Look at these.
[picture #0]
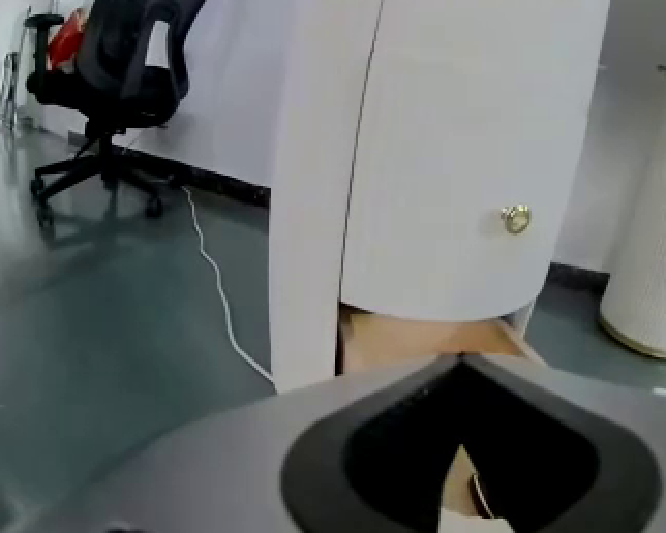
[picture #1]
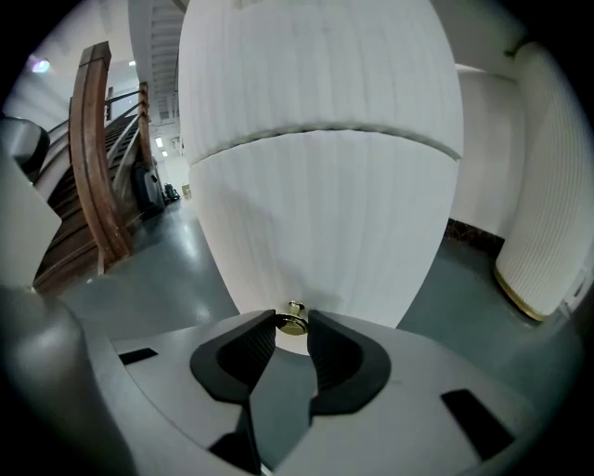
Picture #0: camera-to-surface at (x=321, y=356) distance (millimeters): 360
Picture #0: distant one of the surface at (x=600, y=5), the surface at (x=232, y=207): surface at (x=232, y=207)
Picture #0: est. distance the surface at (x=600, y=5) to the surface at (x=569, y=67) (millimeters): 104
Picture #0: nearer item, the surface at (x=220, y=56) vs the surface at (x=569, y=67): surface at (x=569, y=67)
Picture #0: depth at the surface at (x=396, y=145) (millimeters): 224
